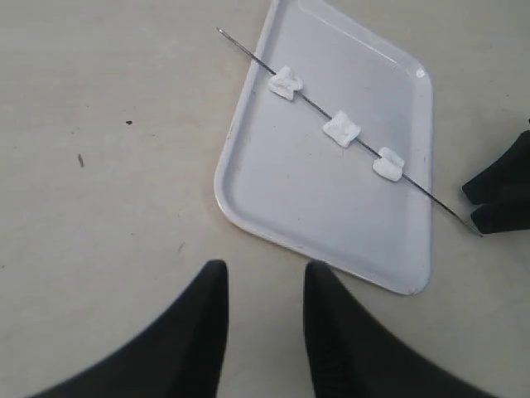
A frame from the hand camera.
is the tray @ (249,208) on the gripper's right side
No
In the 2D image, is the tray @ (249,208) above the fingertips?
Yes.
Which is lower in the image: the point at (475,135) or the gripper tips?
The gripper tips are lower in the image.
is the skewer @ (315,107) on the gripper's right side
Yes
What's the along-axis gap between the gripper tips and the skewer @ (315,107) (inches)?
That'd be 10.2 in.
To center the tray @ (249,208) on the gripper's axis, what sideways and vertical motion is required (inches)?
Move 0.5 in left and 1.9 in down.
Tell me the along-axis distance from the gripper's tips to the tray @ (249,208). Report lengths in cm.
Roughly 16.5 cm.
